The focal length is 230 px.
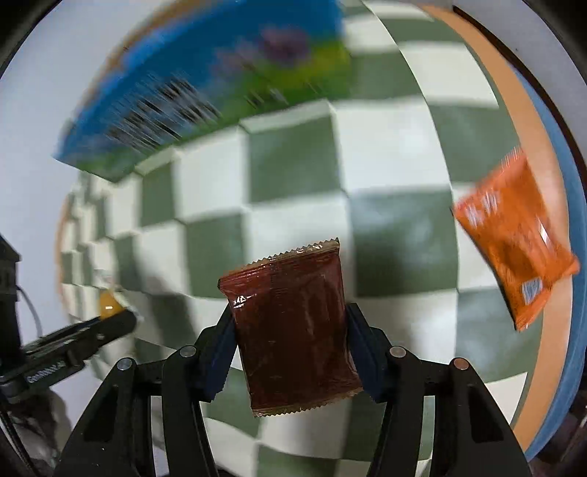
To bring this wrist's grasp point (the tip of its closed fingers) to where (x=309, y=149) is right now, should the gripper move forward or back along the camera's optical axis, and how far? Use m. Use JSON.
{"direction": "forward", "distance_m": 0.027}

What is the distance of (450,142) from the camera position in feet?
0.38

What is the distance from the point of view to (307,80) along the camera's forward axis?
152mm

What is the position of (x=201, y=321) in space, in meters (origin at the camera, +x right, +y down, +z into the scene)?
(-0.082, 0.069, 0.191)

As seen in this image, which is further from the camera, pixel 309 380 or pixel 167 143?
pixel 167 143

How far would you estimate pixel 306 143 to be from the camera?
0.16 metres

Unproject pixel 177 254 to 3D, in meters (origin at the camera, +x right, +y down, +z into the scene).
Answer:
(-0.107, 0.007, 0.196)

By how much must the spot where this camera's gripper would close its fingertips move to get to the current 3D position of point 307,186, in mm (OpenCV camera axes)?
(11, -79, 26)

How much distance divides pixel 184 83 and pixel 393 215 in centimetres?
19.4

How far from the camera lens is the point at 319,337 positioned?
0.10m

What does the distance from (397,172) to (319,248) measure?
8.2cm

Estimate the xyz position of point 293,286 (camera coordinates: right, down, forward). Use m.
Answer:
(0.001, 0.017, 0.098)

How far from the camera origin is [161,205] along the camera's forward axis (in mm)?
202

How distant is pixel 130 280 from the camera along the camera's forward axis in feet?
0.75

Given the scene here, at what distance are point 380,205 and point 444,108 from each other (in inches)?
3.79

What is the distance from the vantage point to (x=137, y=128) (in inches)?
7.07

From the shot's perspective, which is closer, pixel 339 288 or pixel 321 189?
pixel 339 288

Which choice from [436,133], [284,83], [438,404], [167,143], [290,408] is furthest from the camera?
[167,143]

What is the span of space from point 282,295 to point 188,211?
137 mm

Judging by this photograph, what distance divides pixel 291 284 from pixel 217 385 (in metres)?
0.05

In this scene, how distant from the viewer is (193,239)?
0.19 meters

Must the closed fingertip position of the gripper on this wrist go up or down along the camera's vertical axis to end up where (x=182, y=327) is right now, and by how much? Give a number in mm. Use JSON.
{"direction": "down", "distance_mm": 44}

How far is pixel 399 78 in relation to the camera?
0.417 ft

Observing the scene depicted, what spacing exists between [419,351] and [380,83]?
0.20 meters

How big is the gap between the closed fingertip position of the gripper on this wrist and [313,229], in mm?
56

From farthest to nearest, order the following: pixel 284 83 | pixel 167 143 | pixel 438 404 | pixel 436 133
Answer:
pixel 167 143, pixel 284 83, pixel 436 133, pixel 438 404

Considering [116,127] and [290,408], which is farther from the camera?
[116,127]
